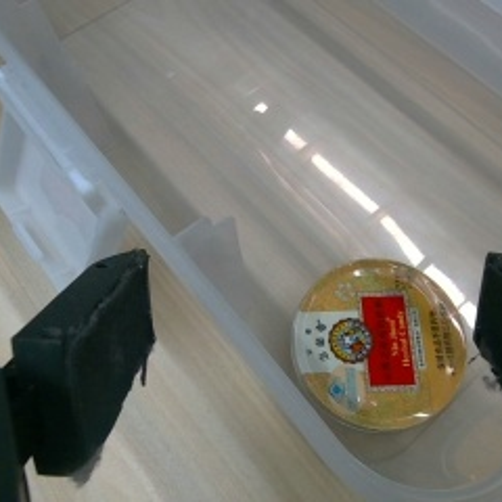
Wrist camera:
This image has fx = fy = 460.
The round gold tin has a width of 6.7 cm.
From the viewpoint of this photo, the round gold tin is 17.9 cm away.
